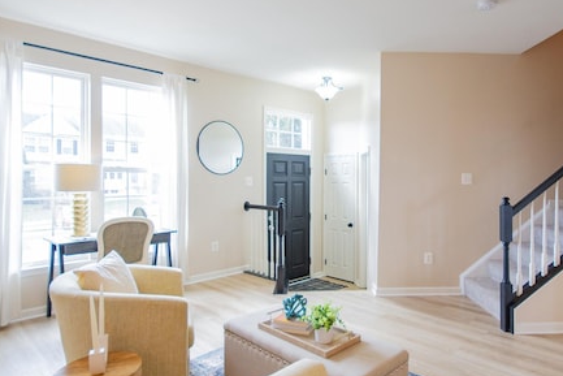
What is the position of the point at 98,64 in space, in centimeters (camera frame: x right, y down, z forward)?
(-187, -129, 415)

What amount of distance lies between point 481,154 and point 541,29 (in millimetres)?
1391

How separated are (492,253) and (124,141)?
431cm

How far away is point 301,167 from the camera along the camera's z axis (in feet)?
19.8

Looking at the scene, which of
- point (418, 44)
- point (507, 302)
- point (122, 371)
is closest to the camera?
point (122, 371)

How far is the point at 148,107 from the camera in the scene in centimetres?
458

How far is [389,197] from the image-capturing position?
4.21 m

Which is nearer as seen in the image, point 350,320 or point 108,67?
point 350,320

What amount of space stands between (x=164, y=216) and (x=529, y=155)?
429 centimetres

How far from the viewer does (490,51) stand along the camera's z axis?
402 cm

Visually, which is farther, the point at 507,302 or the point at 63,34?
the point at 63,34

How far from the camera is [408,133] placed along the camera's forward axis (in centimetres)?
419

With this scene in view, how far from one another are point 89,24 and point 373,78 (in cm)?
320

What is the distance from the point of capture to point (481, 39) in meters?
3.67

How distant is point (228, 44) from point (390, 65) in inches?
71.2

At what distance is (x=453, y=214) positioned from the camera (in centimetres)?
414

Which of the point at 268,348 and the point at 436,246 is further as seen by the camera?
the point at 436,246

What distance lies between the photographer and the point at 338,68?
4766mm

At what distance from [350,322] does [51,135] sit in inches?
133

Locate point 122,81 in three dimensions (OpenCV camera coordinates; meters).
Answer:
(-1.70, -1.17, 4.33)

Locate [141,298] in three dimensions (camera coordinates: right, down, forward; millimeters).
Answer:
(-743, 594, 2154)

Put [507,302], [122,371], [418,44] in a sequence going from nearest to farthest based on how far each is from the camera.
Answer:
1. [122,371]
2. [507,302]
3. [418,44]

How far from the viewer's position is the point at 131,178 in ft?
14.6
